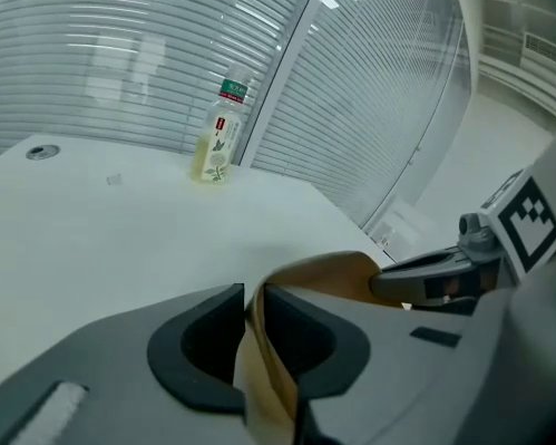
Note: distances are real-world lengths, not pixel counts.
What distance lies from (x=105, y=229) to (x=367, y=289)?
0.932 ft

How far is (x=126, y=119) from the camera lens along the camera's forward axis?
0.220 m

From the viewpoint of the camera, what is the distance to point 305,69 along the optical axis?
13.19 inches

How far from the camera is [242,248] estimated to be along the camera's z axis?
20.6 centimetres

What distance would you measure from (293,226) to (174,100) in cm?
35.5

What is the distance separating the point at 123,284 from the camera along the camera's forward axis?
0.101m

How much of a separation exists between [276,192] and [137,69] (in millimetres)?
399

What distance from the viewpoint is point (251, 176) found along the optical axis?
0.391 meters

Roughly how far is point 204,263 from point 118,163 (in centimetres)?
22.9

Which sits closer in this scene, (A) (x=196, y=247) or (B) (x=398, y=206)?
(A) (x=196, y=247)

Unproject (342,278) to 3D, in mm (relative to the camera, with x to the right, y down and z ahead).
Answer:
(68, 58, 173)

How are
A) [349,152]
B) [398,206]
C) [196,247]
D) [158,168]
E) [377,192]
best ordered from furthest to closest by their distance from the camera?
[398,206]
[377,192]
[349,152]
[158,168]
[196,247]

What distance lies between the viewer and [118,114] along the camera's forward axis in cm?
20.3

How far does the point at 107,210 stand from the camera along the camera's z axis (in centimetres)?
13.2

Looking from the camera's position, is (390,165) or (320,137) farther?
(390,165)

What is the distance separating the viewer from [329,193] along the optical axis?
728 millimetres

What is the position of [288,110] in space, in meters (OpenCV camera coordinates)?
(0.036, -0.297, 0.397)
